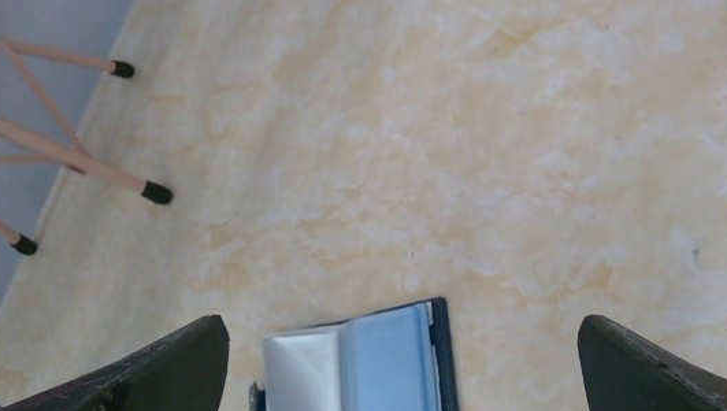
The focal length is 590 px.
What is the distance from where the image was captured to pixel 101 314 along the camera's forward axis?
0.623 meters

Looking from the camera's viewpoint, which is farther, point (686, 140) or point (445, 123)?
point (445, 123)

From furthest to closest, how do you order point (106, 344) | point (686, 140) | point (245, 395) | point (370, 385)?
1. point (106, 344)
2. point (245, 395)
3. point (370, 385)
4. point (686, 140)

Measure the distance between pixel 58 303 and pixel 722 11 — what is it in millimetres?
684

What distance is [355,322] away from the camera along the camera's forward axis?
43.9 centimetres

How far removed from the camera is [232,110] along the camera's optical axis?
62.3cm

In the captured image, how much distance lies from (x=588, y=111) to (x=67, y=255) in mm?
582

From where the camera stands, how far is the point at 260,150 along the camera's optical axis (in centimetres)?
57.9

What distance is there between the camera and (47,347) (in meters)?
0.655

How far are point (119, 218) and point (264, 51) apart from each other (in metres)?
0.239

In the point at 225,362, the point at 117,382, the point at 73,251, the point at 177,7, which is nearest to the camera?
the point at 117,382

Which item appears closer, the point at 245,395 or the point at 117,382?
the point at 117,382

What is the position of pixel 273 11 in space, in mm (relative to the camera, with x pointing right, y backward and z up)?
(-93, -646, 202)

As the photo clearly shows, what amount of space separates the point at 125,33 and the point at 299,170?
0.406 metres

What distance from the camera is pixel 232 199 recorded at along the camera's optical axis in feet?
1.886

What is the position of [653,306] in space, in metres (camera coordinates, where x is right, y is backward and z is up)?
(0.173, -0.335, -0.060)

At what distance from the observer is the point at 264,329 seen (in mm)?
496

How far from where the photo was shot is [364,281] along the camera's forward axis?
457 mm

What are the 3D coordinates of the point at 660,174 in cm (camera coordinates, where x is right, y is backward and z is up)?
(18.9, -36.2, 2.0)

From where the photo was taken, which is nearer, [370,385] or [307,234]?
[370,385]

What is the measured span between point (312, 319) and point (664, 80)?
311 mm

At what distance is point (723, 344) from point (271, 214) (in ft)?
1.216

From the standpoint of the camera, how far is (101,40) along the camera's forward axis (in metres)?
0.840
